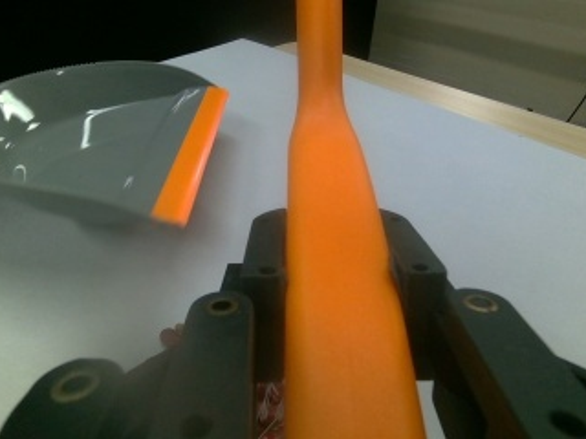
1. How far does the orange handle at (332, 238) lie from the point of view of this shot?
Roughly 3.6 in from the viewpoint.
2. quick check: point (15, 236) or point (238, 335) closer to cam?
It's point (238, 335).
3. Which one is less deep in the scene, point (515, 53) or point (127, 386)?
That's point (127, 386).
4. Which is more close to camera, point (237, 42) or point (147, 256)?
Point (147, 256), by the look of it.
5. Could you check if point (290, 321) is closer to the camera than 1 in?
no
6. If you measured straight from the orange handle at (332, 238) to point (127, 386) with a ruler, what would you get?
About 2.0 in.
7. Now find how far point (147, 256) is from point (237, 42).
~16.4 in
